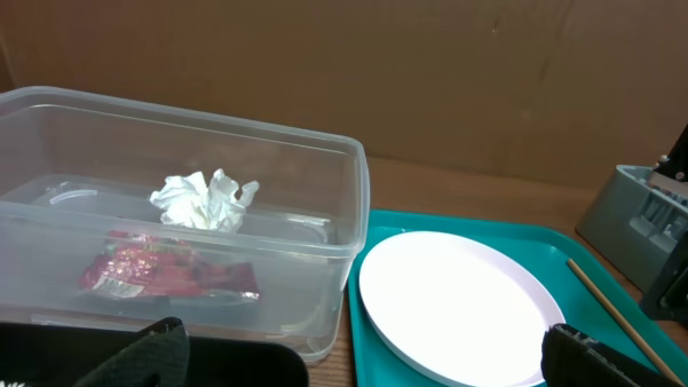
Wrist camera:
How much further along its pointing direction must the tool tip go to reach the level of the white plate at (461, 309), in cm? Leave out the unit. 19.2
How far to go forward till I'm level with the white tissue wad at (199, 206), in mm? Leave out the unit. 222
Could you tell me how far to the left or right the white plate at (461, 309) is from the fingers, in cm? 8.6 right
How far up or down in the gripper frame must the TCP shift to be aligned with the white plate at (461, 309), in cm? 16.0 down
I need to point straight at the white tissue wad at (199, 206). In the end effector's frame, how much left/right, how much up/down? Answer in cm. 14.7 left, 7.1 down
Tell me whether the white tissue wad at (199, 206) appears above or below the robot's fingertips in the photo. above
